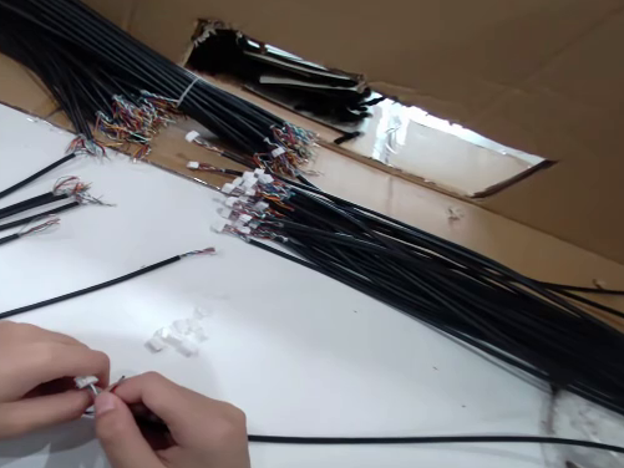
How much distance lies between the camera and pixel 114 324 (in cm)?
23.2

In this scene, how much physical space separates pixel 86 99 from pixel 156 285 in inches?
9.68

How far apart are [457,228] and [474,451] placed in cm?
30.2

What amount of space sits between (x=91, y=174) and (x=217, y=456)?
29.7cm

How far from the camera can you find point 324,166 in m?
0.526

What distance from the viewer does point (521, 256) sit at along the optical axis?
0.569 meters

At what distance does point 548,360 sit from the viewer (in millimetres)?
427

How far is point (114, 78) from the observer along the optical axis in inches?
14.10

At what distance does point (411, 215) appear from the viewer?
1.747ft

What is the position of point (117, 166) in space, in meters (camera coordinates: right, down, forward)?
(-0.166, -0.086, 0.339)

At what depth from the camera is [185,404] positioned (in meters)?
0.160

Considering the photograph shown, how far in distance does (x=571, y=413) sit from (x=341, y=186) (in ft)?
1.077

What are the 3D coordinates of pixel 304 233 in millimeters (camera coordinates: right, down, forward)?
(-9, 0, 389)

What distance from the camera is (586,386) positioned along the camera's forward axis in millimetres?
429

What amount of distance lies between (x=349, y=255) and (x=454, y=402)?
172 mm

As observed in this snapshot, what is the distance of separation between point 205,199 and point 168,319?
0.167m

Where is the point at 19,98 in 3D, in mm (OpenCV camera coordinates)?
(-265, -180, 332)

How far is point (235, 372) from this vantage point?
0.865ft
